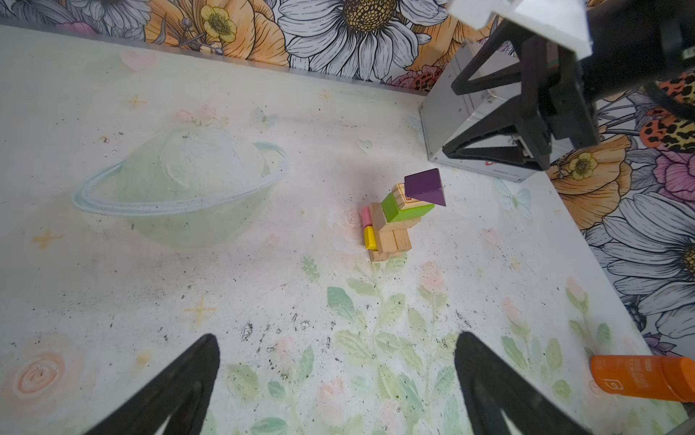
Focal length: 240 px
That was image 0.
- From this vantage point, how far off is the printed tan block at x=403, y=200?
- Around 11.8 inches.
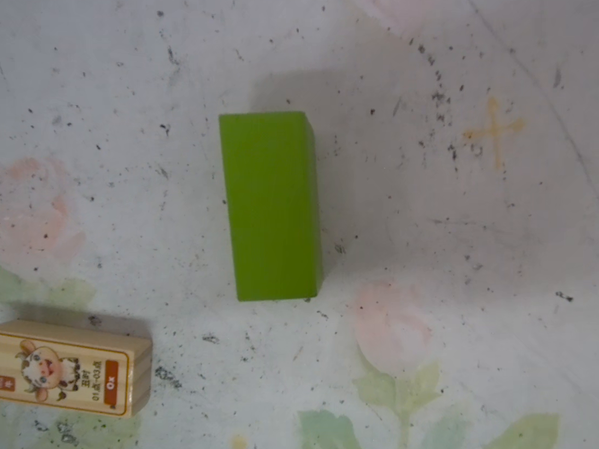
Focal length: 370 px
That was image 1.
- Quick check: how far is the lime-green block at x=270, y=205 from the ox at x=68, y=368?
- Straight line: 4.3 inches.
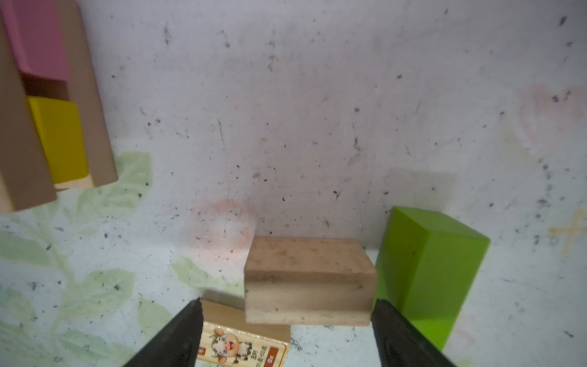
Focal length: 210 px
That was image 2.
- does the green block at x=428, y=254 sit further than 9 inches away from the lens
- no
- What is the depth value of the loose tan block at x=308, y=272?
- 3.7 inches.
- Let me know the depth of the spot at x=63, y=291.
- 5.1 inches or so.
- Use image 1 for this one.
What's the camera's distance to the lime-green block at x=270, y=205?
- I'd estimate 5.3 inches.
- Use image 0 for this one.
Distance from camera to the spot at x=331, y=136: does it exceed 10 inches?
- yes
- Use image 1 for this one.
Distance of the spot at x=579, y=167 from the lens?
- Around 5.6 inches.
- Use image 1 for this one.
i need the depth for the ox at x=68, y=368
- About 6.4 inches from the camera.
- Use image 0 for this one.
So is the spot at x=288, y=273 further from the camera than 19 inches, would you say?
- no
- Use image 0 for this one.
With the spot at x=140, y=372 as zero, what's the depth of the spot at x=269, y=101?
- By about 8.5 inches.
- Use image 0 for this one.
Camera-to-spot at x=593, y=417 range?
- 14.8 inches from the camera.
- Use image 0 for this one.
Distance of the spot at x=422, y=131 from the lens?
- Roughly 22.1 inches.
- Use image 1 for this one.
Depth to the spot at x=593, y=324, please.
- 5.6 inches or so.
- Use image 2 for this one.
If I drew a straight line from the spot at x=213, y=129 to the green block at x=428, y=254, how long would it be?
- Roughly 4.5 inches in a straight line.
